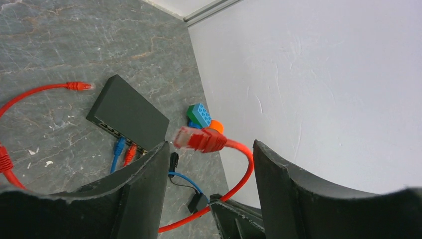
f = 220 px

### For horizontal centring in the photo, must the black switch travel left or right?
right

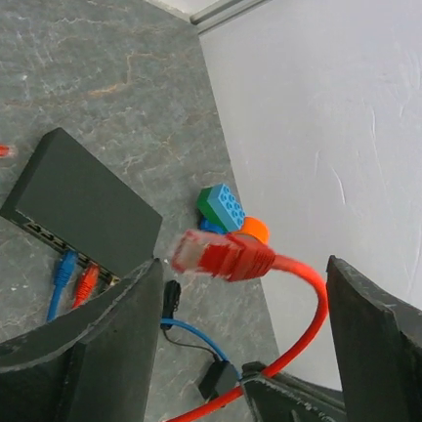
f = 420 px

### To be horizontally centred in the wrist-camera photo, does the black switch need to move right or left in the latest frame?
right

